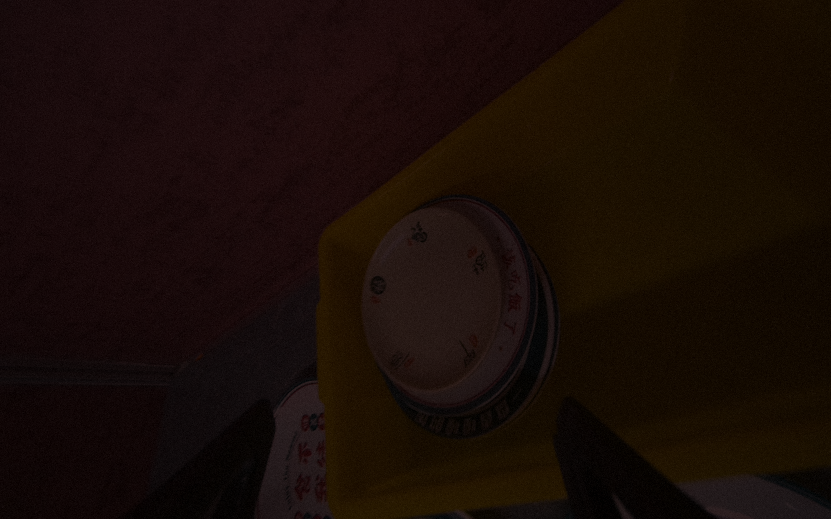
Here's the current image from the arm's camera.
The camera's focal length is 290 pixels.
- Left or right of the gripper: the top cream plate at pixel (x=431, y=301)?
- Right
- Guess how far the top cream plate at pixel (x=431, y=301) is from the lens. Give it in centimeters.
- 26 centimeters
